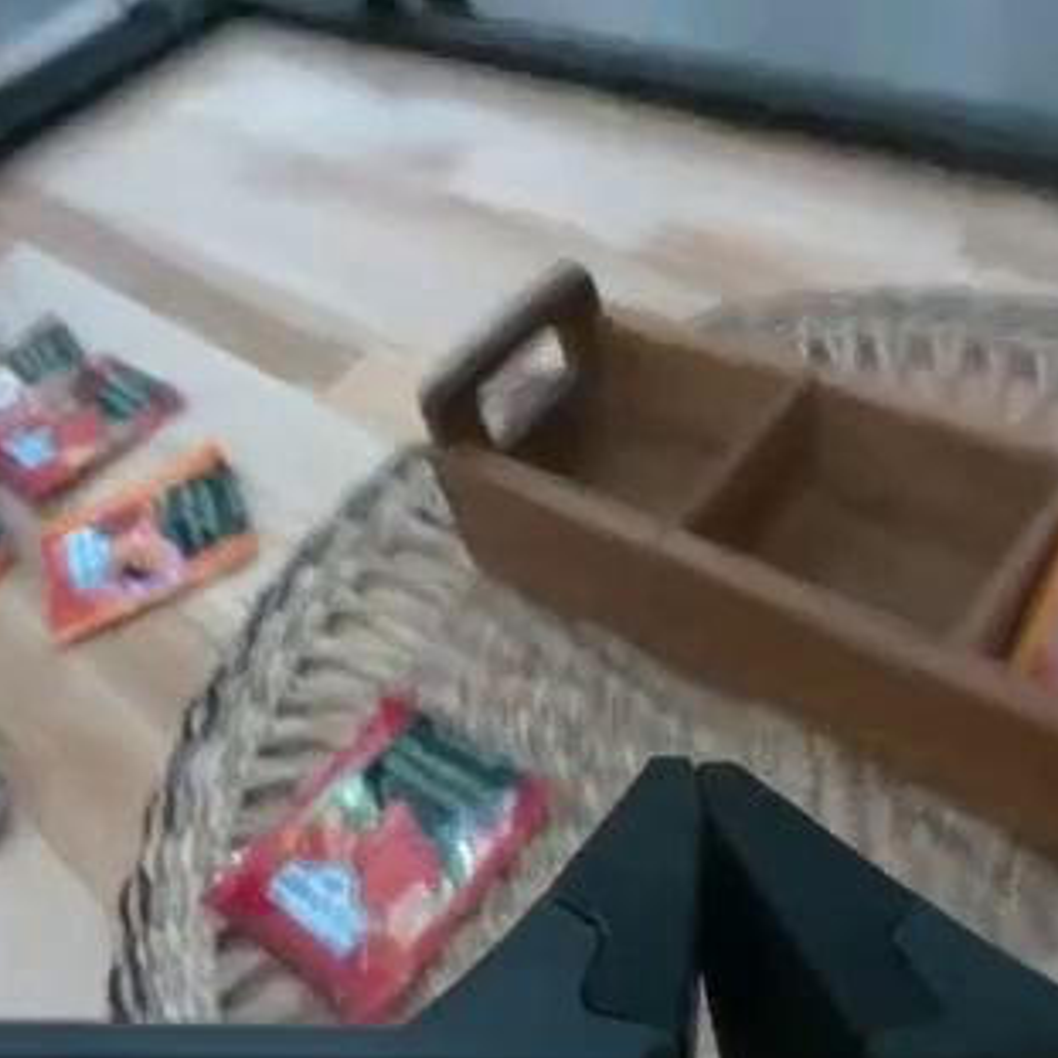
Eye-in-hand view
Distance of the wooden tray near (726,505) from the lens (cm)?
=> Approximately 28.7 cm.
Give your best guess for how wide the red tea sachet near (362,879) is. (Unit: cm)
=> roughly 7.4 cm
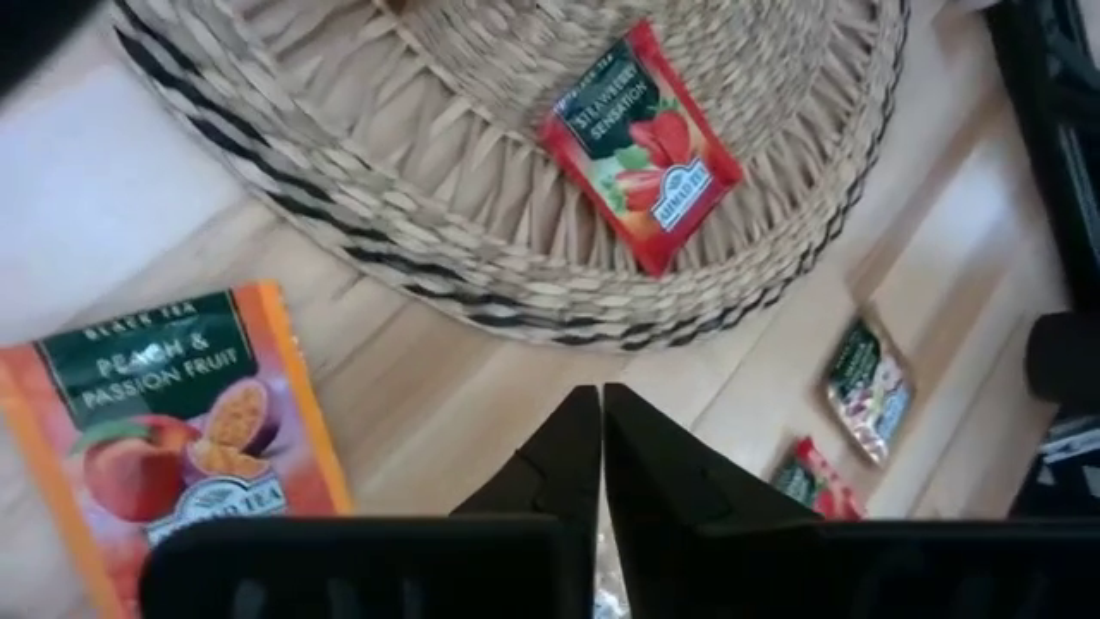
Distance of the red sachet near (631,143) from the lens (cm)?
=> Approximately 20.9 cm.
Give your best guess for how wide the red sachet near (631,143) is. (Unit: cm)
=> roughly 7.3 cm
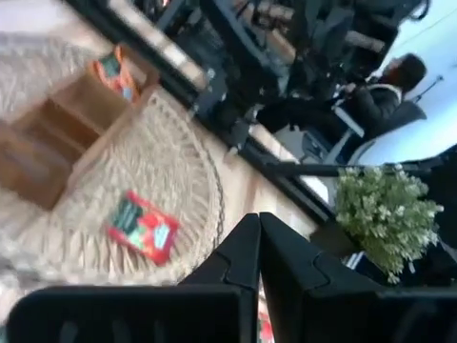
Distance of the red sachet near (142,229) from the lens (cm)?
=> Approximately 34.8 cm.
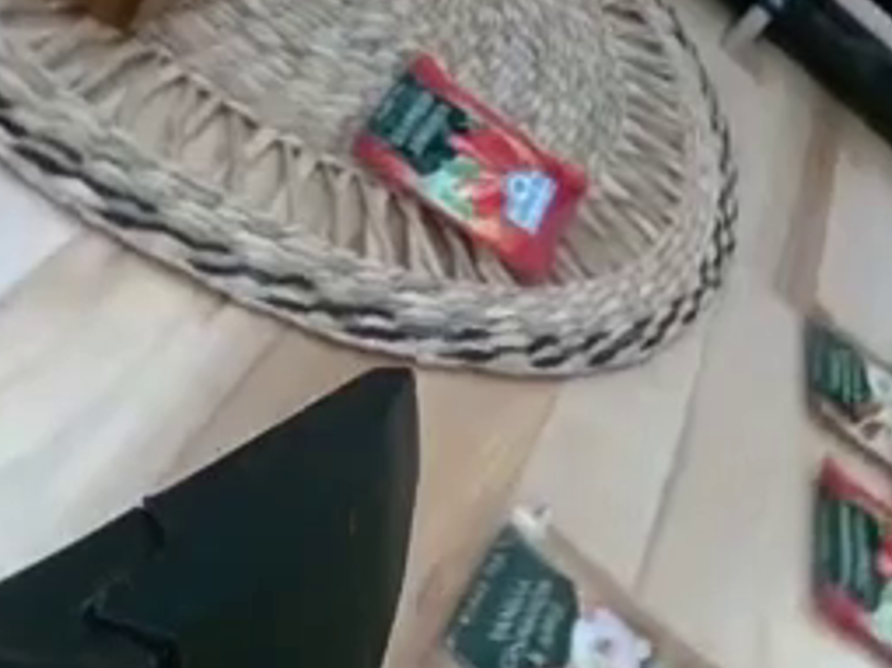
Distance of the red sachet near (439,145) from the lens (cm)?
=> Approximately 38.1 cm.
